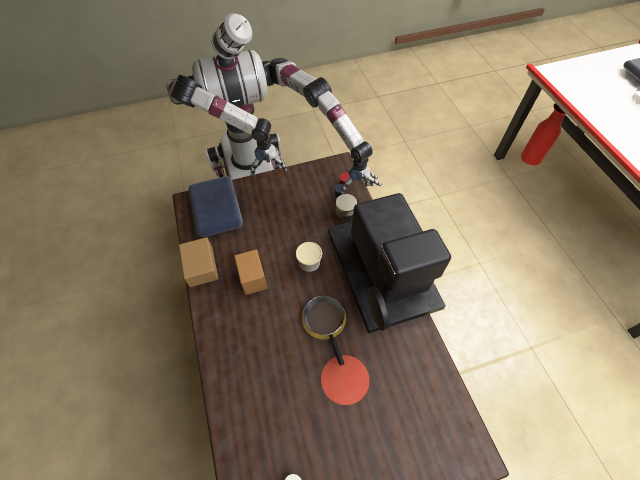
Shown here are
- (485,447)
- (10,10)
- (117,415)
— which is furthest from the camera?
(10,10)

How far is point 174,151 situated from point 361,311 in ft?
7.617

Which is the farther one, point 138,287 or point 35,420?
point 138,287

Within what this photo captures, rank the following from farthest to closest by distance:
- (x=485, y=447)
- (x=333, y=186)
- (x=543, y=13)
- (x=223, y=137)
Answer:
(x=543, y=13), (x=223, y=137), (x=333, y=186), (x=485, y=447)

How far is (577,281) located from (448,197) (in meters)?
0.998

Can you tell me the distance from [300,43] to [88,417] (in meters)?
3.264

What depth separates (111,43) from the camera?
3.068 m

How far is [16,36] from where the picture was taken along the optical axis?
283.5 centimetres

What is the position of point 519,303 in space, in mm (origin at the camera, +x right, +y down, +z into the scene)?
(1256, 400, 2481)

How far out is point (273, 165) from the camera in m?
2.481

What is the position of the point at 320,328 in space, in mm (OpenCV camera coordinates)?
(2, 362, 1611)

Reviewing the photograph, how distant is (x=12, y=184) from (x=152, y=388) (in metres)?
2.065

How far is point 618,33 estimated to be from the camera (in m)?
4.058

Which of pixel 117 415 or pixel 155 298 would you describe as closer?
pixel 117 415

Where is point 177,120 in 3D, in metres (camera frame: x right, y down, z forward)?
(-1.230, -1.031, 3.403)

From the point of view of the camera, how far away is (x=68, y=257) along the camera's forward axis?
268.2 cm

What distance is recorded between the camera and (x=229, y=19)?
5.094 feet

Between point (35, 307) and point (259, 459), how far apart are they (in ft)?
6.469

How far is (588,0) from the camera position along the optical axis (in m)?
4.167

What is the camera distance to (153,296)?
2524 millimetres

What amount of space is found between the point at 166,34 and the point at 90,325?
7.498ft

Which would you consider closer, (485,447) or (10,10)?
(485,447)

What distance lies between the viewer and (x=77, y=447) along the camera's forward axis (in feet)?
6.783
